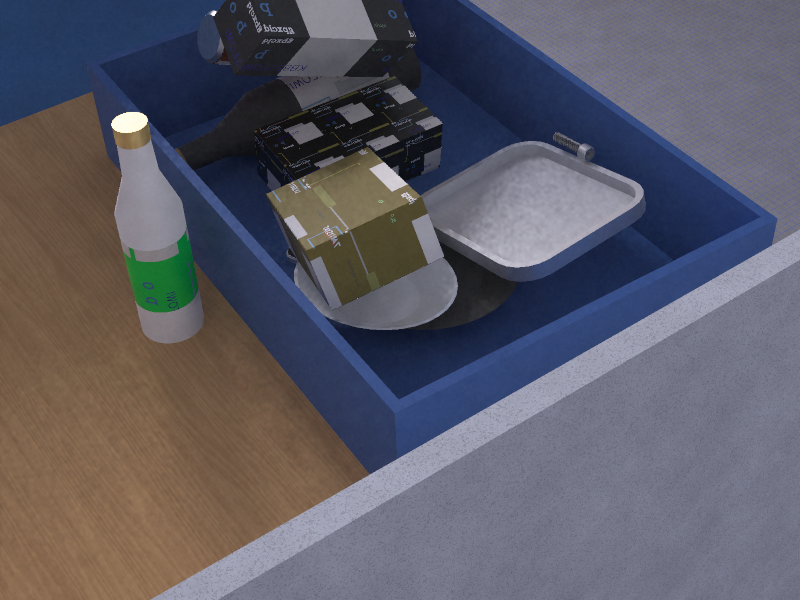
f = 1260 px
**Find the depth of the spot at pixel 78,243.**
As far as I can tell, the spot at pixel 78,243 is 4.3 ft from the camera.

**What distance is the spot at pixel 423,158 from the camera at?**
In this image, the depth of the spot at pixel 423,158 is roughly 4.4 ft.

**What's the camera depth reading for the box at 349,131?**
The image puts the box at 349,131 at a depth of 4.3 ft.

**What is the distance between the camera and the bolt at 582,150?**
The scene depth at the bolt at 582,150 is 4.1 ft.

**Which is at a greater distance from the camera, the spot at pixel 455,40 or the tray at 531,209?**
Out of the spot at pixel 455,40 and the tray at 531,209, the one further from the camera is the spot at pixel 455,40.

**Who's farther from the camera here, the spot at pixel 324,353 or the spot at pixel 364,37?**
Of the spot at pixel 324,353 and the spot at pixel 364,37, the more remote from the camera is the spot at pixel 364,37.

